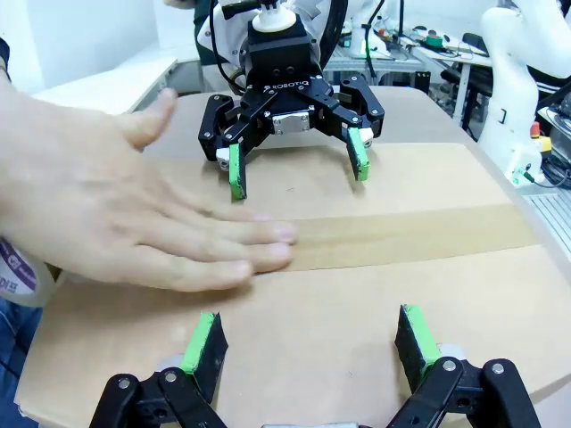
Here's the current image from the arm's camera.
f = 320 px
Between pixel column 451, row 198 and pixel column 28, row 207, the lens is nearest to pixel column 28, row 207.
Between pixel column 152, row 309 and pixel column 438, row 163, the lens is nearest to pixel column 152, row 309.
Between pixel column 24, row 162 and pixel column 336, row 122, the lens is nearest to pixel column 24, row 162.
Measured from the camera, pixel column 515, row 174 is 61.1 cm away.
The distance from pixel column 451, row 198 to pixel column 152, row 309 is 21.3 cm.
